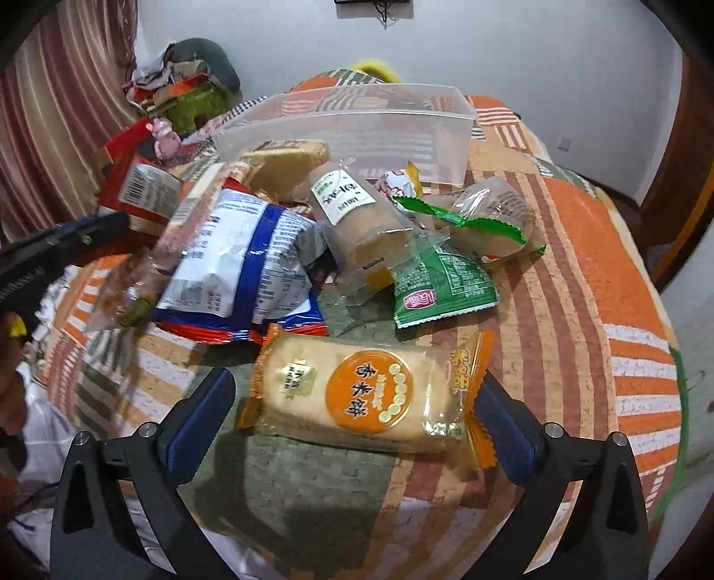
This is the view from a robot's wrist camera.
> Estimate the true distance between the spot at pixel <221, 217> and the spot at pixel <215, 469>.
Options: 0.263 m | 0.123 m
0.123 m
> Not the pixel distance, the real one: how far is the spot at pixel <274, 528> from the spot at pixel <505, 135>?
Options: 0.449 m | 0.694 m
0.694 m
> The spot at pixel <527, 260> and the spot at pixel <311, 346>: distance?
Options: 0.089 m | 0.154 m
0.154 m
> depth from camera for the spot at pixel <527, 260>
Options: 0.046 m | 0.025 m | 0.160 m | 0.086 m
0.160 m
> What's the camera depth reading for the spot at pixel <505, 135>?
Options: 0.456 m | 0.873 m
0.456 m
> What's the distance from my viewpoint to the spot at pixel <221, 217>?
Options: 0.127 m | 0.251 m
0.127 m
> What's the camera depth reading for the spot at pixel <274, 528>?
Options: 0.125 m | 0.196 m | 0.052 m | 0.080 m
0.080 m
